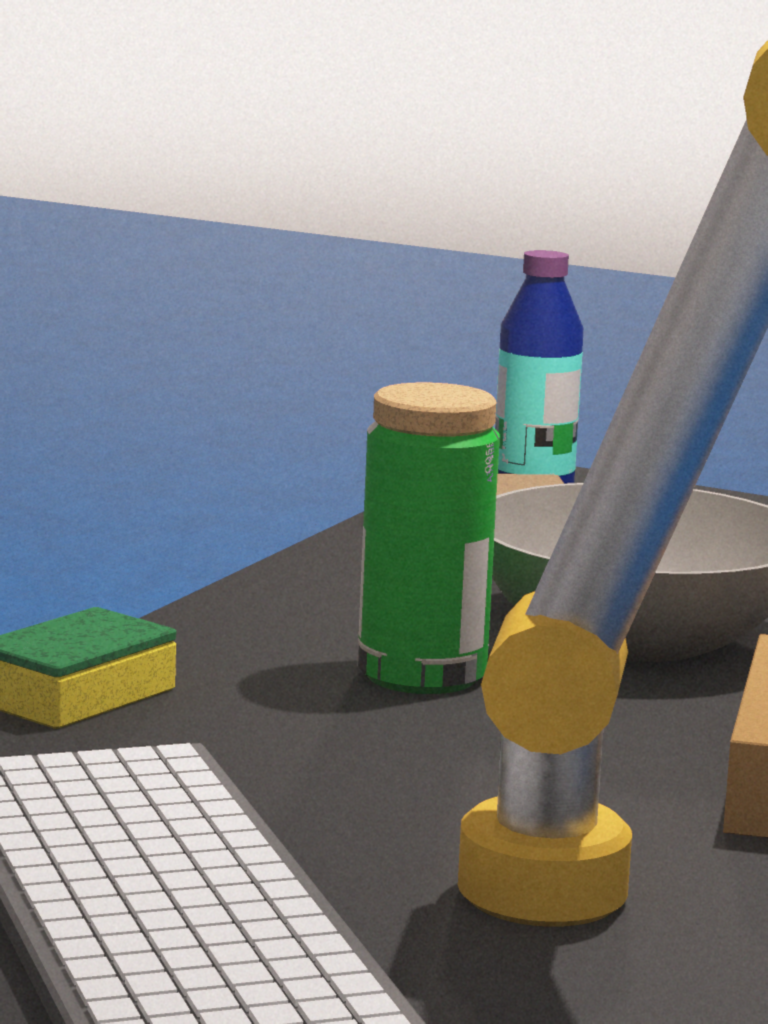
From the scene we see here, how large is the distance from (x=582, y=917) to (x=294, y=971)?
0.150 meters

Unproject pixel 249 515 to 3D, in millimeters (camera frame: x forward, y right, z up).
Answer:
(4219, -205, -5)

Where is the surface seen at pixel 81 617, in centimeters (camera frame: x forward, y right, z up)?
(143.9, -15.7, -5.5)

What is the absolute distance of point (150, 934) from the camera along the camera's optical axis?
42.97 inches

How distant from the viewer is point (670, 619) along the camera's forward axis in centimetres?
146.5

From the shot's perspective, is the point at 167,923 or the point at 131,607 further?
the point at 131,607

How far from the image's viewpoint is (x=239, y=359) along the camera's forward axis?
5.336m

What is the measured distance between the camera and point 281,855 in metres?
1.185

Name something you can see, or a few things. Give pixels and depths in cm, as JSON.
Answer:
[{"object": "jar", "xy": [428, 537], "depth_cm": 141.8}, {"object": "keyboard", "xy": [170, 899], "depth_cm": 113.4}]

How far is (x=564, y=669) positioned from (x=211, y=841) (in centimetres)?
17.7

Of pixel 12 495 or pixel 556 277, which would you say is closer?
pixel 556 277

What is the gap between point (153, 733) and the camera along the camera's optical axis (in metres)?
1.369

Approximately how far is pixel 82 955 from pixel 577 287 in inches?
207.30

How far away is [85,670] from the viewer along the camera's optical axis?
137.7 centimetres

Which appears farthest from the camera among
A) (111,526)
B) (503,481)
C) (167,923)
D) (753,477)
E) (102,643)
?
(753,477)

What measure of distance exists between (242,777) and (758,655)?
270 millimetres

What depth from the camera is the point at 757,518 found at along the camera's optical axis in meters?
1.595

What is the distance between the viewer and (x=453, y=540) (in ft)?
4.661
